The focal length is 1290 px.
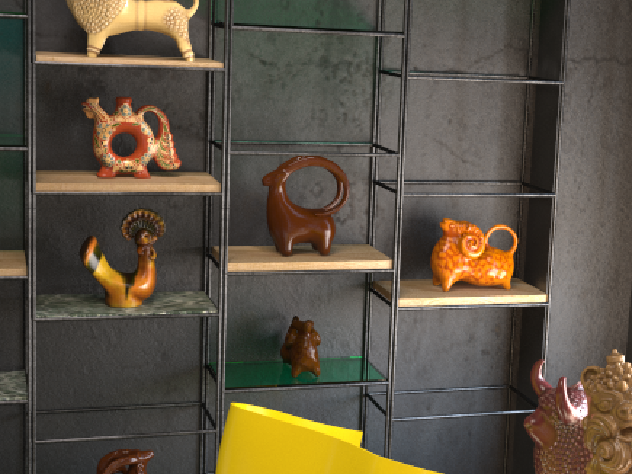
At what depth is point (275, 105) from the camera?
3833 mm

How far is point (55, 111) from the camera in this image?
12.1 ft

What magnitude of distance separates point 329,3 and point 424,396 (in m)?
1.27

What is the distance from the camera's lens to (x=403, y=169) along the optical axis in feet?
12.1

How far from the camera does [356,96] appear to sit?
389cm

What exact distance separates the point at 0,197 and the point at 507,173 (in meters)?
1.51

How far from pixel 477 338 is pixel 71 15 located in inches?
62.2

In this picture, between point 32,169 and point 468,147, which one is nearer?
point 32,169

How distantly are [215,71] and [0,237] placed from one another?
2.48 feet

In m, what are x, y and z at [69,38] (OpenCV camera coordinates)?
(-0.67, -0.55, 3.67)

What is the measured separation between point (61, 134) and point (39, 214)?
0.23 meters

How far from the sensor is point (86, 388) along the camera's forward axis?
12.6 feet

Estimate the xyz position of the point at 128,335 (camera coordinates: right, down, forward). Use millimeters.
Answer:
(-539, 286, 3852)

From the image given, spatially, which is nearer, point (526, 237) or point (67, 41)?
point (67, 41)

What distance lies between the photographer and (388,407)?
3.79 m

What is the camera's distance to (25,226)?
3.72 metres

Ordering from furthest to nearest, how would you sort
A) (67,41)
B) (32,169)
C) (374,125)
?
1. (374,125)
2. (67,41)
3. (32,169)

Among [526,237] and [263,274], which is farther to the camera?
[526,237]

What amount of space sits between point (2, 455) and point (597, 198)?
1918mm

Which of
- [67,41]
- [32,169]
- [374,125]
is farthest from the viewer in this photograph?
[374,125]

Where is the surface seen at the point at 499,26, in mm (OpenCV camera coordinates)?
(567, -653, 3953)

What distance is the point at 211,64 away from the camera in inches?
138

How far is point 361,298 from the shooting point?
400 cm
